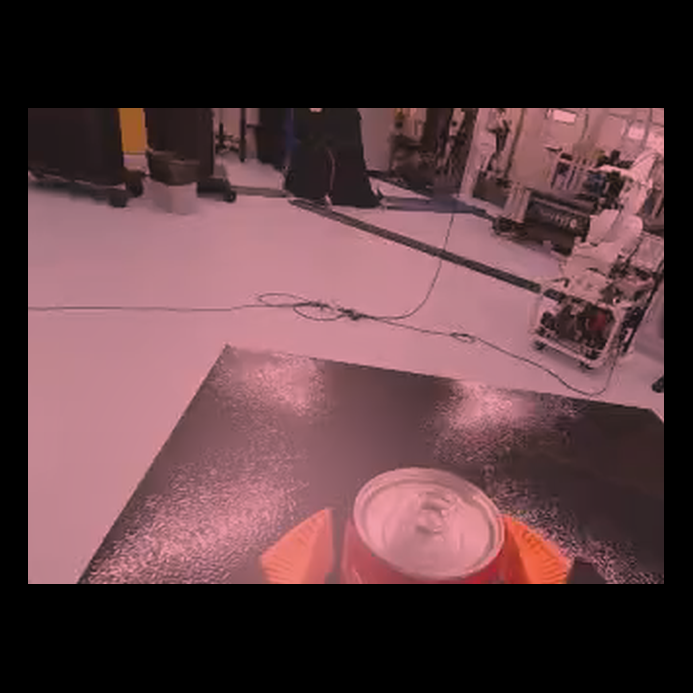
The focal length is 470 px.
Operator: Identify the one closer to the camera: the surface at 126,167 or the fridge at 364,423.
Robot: fridge at 364,423
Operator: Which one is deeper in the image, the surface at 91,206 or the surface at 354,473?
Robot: surface at 91,206
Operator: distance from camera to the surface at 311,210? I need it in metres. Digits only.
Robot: 5.2
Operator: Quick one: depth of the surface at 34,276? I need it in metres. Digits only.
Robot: 2.6
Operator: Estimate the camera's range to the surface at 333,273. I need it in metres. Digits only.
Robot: 3.5
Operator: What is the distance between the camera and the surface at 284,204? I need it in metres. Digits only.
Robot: 5.2
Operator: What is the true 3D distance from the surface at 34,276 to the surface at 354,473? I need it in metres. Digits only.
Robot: 2.7
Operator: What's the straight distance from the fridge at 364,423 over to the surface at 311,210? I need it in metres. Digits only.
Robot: 5.0
